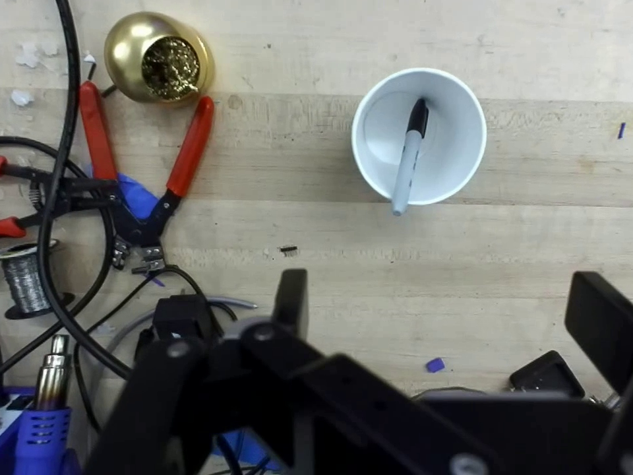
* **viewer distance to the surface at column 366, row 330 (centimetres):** 47.1
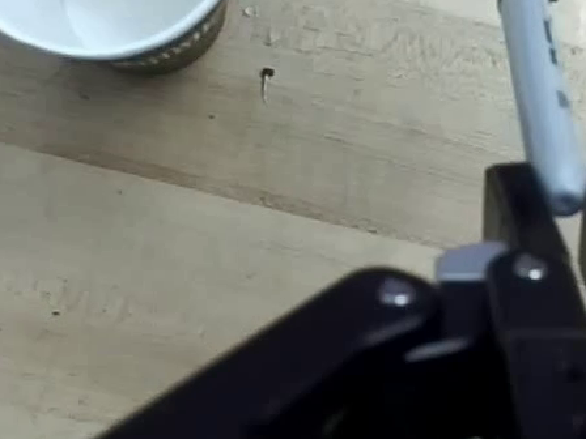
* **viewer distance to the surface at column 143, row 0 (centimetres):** 36.8
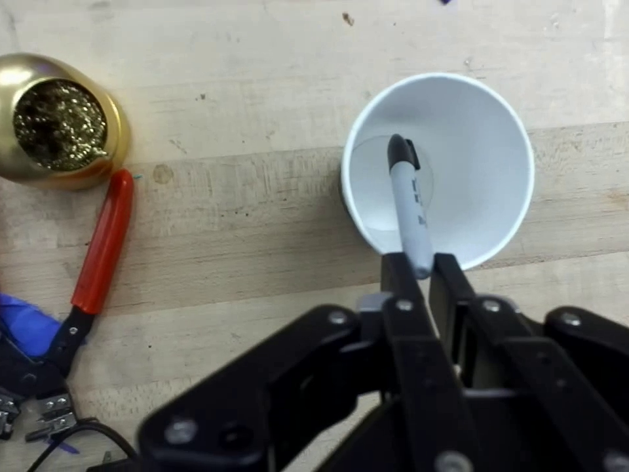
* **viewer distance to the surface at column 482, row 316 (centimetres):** 12.1
